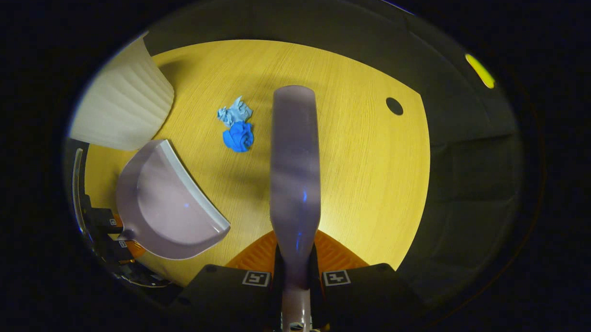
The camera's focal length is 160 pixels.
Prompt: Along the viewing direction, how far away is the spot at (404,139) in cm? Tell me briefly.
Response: Depth: 28.0 centimetres.

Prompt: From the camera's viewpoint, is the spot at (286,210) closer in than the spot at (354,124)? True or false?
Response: true

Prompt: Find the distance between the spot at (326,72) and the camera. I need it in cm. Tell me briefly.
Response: About 28.1 centimetres from the camera.

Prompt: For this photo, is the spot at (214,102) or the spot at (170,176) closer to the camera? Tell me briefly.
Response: Looks like the spot at (170,176).

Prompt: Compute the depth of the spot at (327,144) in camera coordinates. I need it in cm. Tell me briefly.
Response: That's 25.3 centimetres.

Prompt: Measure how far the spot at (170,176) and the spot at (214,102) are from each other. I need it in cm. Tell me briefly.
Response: Estimated: 17.6 centimetres.

